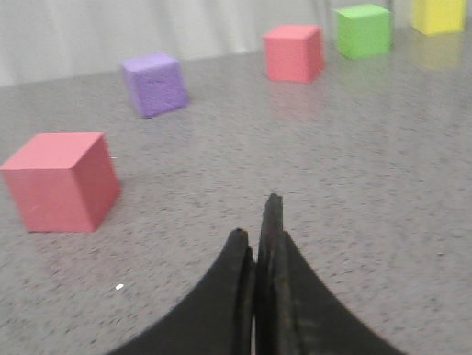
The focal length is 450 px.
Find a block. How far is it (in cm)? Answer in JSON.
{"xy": [60, 179], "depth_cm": 34.1}
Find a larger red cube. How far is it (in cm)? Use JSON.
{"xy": [293, 46], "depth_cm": 58.6}
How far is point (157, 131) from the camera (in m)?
0.523
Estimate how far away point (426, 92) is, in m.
0.537
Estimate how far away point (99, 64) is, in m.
0.735
